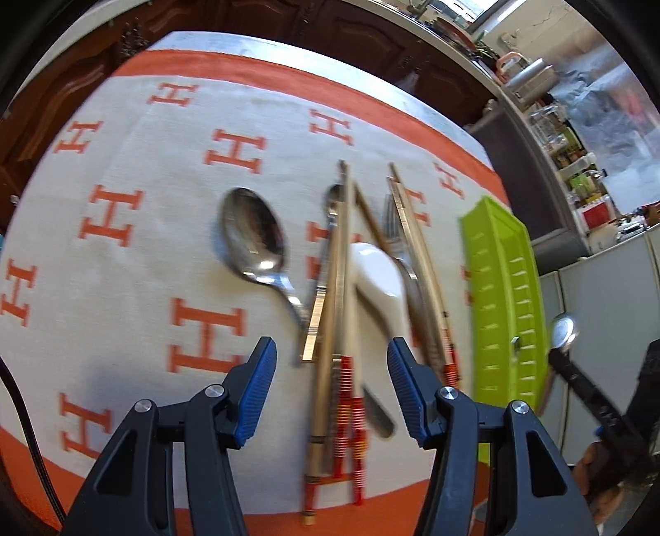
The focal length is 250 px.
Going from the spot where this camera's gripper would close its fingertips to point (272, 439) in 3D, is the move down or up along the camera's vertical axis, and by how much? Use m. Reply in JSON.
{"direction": "down", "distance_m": 0.065}

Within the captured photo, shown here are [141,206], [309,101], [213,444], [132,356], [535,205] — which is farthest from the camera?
[535,205]

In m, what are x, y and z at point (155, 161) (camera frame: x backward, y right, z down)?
(-0.148, -0.135, -0.092)

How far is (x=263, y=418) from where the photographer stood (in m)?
0.136

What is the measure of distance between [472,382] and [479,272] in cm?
11.8

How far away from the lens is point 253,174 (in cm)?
18.0

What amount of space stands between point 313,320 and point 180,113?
0.722 feet

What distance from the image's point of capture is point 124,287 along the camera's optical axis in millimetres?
121

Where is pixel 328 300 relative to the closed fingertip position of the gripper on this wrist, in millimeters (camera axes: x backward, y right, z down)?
(-33, 0, -22)

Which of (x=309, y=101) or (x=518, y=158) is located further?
(x=518, y=158)

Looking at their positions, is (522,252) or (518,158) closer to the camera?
(522,252)

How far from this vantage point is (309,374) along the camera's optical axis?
0.156m

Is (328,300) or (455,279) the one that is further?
(455,279)

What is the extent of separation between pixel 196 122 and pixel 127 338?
7.28 inches

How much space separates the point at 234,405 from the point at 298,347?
87 millimetres

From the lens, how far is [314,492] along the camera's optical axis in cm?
12.6

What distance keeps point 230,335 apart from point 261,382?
0.197 ft

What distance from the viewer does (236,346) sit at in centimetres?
14.3

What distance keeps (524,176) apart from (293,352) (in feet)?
2.856

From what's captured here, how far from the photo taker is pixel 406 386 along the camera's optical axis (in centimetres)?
8.4

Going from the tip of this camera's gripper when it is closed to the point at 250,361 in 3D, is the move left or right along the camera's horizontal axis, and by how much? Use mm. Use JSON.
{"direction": "left", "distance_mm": 32}

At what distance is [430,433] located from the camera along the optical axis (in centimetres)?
6.2

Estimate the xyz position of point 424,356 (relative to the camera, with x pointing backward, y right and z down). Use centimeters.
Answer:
(-19.8, 8.1, 6.5)

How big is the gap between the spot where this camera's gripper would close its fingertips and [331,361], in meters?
0.029

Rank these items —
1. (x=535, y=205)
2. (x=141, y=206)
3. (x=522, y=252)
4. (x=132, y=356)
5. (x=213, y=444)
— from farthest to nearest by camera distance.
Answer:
(x=535, y=205)
(x=522, y=252)
(x=141, y=206)
(x=132, y=356)
(x=213, y=444)

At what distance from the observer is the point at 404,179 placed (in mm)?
253

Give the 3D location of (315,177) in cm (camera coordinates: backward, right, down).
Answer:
(-20.3, -1.1, -8.7)
